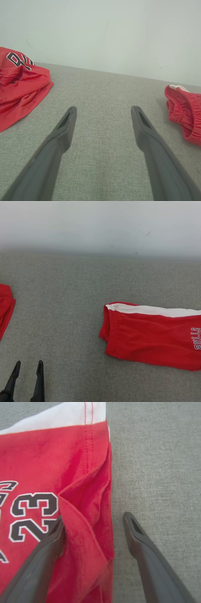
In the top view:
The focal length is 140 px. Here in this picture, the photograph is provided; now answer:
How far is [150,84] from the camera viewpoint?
41.1cm

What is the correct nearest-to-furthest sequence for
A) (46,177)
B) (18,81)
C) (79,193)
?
(46,177) → (79,193) → (18,81)

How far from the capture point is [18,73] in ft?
0.961

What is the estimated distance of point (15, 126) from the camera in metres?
0.215

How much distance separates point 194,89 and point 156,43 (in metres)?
0.261

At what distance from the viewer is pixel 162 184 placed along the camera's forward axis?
0.057 meters

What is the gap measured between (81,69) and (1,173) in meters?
0.360

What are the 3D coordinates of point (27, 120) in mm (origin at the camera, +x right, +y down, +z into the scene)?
(-124, 34, 228)

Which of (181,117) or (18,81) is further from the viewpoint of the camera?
(18,81)

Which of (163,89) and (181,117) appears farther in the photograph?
(163,89)

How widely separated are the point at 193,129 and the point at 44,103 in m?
0.273

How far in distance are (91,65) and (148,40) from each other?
270 millimetres

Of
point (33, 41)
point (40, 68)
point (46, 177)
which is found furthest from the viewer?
point (33, 41)

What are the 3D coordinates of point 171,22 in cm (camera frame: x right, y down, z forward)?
(28.0, -31.0, 53.6)

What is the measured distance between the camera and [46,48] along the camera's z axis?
2.002ft

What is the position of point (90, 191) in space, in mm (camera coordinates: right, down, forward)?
(-12, 110, 157)

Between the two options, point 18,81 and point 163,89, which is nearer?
point 18,81

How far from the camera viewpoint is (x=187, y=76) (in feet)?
2.100

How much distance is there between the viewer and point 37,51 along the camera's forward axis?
621 mm

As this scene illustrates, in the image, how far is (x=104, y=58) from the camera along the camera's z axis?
2.035 feet

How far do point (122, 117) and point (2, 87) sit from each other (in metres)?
0.237

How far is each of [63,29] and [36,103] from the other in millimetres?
429

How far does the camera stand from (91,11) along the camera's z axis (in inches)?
21.00
